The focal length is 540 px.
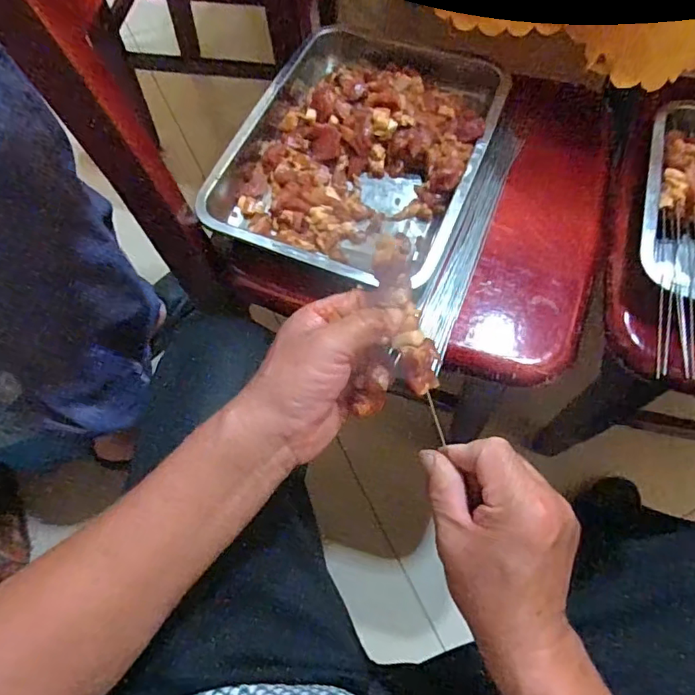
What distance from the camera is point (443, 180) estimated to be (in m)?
0.566

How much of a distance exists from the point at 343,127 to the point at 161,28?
1201 millimetres

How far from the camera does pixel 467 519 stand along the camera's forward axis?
0.307 metres

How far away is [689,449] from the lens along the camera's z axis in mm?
875

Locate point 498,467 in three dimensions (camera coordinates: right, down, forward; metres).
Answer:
(0.085, 0.067, 0.300)

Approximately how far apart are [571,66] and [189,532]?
64.6 cm

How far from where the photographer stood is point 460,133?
605 millimetres

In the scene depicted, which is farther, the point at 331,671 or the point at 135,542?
the point at 331,671

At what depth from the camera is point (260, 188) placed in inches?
24.51

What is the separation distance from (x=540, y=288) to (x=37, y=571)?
0.479m

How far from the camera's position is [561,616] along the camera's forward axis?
0.295 meters

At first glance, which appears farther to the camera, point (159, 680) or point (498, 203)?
point (498, 203)

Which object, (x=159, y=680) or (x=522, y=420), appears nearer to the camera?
(x=159, y=680)

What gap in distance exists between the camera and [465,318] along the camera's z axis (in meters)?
0.536

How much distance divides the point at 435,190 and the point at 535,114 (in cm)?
18.3

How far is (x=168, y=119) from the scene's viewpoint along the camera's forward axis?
4.203ft

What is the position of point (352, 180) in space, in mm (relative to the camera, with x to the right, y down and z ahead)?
(6, -190, 610)

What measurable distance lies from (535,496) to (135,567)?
0.718 feet

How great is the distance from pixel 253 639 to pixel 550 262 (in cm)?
44.3

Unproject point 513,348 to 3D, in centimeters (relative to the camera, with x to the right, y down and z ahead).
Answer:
(16.0, 0.1, 51.6)

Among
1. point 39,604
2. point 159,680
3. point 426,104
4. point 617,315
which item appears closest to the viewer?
point 39,604

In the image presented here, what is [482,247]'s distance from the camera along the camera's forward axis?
573 millimetres

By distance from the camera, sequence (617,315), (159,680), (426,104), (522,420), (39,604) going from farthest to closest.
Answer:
(522,420)
(426,104)
(617,315)
(159,680)
(39,604)
